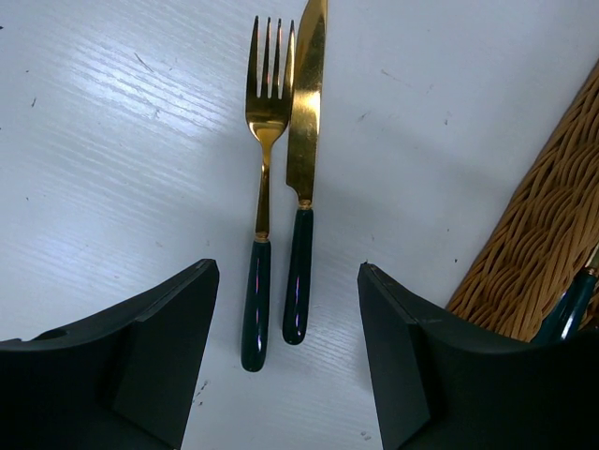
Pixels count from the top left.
With respect to the fingertips, the fork seen at (261, 187) shows up on the left side of the frame.
camera-frame move from the fork seen at (261, 187) to the knife seen at (301, 178): 2.2 cm right, 0.5 cm up and 0.2 cm forward
